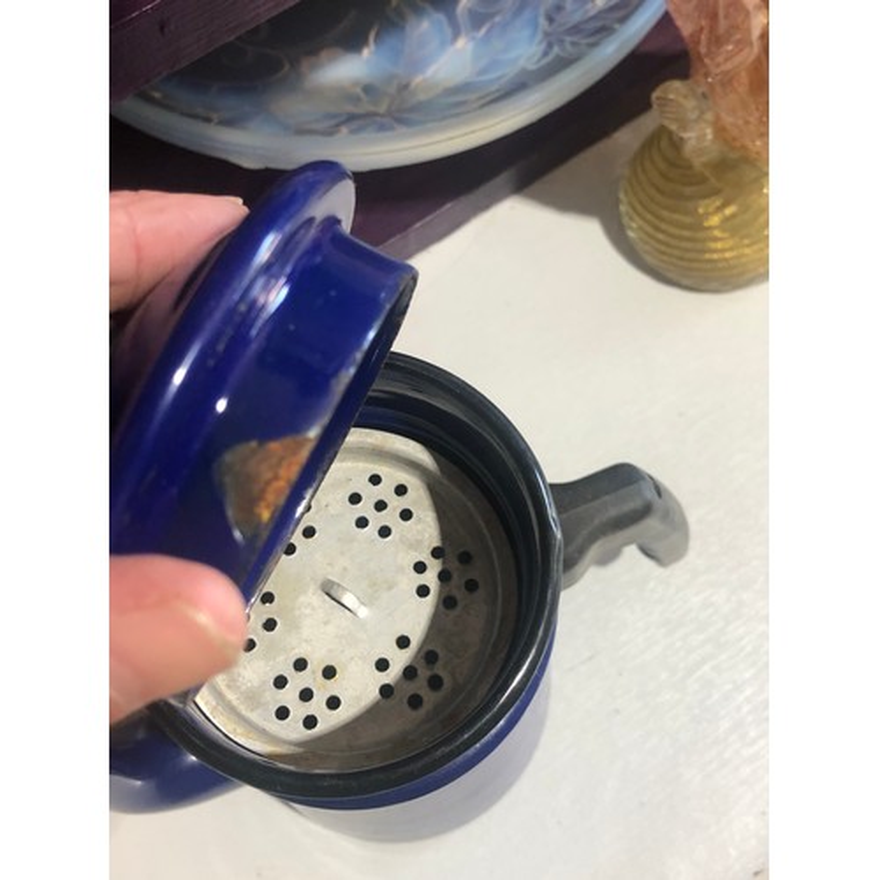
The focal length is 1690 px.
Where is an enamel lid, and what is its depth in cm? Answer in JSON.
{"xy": [250, 381], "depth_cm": 34.2}
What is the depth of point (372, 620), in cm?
44.2
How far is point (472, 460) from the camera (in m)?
0.45
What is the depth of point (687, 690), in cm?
49.8
